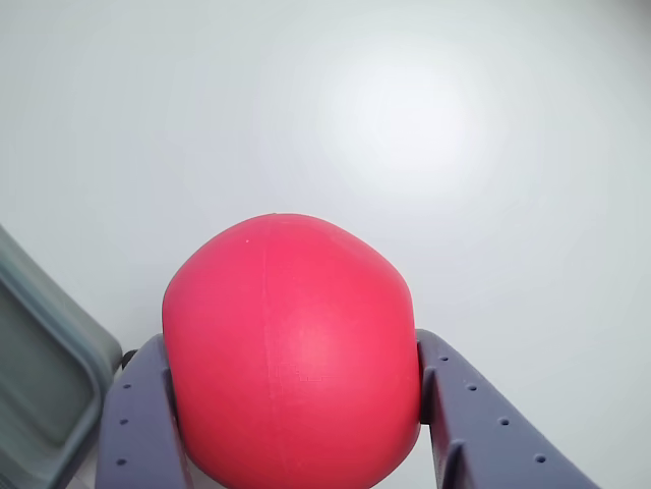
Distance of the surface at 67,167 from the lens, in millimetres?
286 mm

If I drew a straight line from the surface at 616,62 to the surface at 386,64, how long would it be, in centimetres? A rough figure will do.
15 cm

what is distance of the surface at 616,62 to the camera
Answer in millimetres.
305 mm

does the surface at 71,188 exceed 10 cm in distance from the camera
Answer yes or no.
Yes

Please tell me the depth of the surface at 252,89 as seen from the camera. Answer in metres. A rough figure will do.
0.30 m

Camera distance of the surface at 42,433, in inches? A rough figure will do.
10 in

